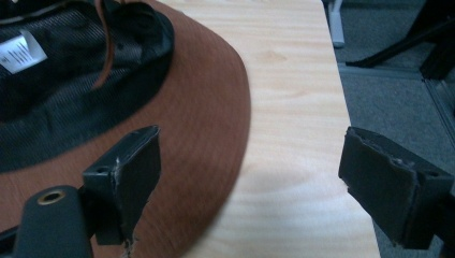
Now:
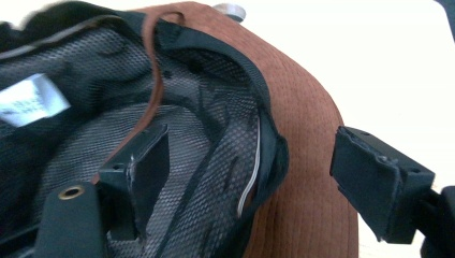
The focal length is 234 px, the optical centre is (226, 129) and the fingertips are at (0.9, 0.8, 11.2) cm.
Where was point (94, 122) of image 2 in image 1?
[69, 82]
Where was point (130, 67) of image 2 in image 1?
[92, 38]
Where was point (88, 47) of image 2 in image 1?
[61, 21]
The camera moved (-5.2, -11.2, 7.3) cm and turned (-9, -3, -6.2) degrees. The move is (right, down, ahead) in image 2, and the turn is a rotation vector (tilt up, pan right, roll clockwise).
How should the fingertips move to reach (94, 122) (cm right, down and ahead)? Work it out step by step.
Same point in image 1: (69, 82)
Lens distortion: small
With the camera's turn undone = (69, 82) rotated by (9, 3, 6.2) degrees = (87, 28)
Parallax in y = 28 − 122 = -94 px
Pixels from centre = 28 − 129 = -101 px
Depth = (focal length × move down − pixels from centre × move ahead) ÷ parallax = (234 × (-11.2) − (-101) × 7.3) ÷ (-94) = (-2620.8 − (-737.3)) ÷ (-94) = -1883.5 ÷ (-94) = 20.0 cm
Right of the camera ≈ -11.4 cm
Down from the camera ≈ -0.7 cm
Offset = (right, down, depth) − fingertips = (-11.4, -0.7, 20.0) − (0.9, 0.8, 11.2) = (-12.3, -1.5, 8.8) cm
If I closed now, would that point be between the fingertips? no
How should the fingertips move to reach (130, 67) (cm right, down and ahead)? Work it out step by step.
Same point in image 1: (92, 38)
Lens distortion: small
With the camera's turn undone = (92, 38) rotated by (9, 3, 6.2) degrees = (111, -19)
Parallax in y = -19 − 67 = -86 px
Pixels from centre = -19 − 129 = -148 px
Depth = (focal length × move down − pixels from centre × move ahead) ÷ parallax = (234 × (-11.2) − (-148) × 7.3) ÷ (-86) = (-2620.8 − (-1080.4)) ÷ (-86) = -1540.4 ÷ (-86) = 17.9 cm
Right of the camera = (x − centre x) × depth ÷ focal length = (130 − 226) × 17.9 ÷ 234 = -7.3 cm
Down from the camera = (y − centre y) × depth ÷ focal length = (67 − 129) × 17.9 ÷ 234 = -4.7 cm
Offset = (right, down, depth) − fingertips = (-7.3, -4.7, 17.9) − (0.9, 0.8, 11.2) = (-8.2, -5.5, 6.7) cm
If I closed now, would that point be between the fingertips? no
